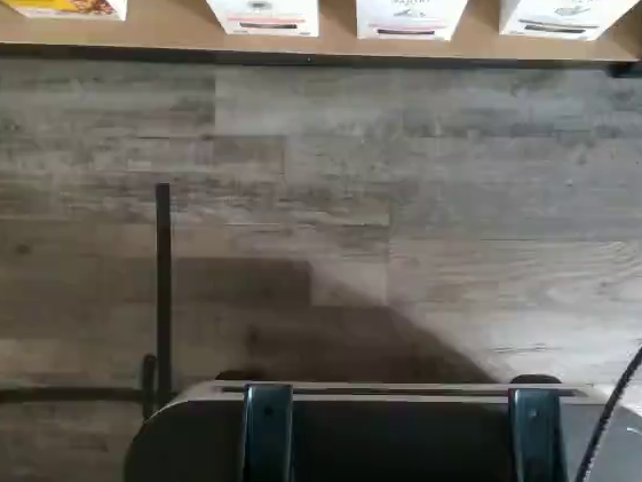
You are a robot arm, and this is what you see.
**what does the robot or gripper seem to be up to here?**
it looks like it's near a shelf of packaged goods, maybe to pick or place one, but nothing is clearly being held.

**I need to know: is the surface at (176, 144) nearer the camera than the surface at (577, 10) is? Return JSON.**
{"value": false}

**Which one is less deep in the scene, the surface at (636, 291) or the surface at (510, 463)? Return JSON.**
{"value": "surface at (510, 463)"}

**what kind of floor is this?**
greyish-brown wood-look planks

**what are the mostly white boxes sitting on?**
they're sitting on a light brown shelf board along the top of the view.

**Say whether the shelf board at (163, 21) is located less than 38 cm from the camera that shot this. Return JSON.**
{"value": false}

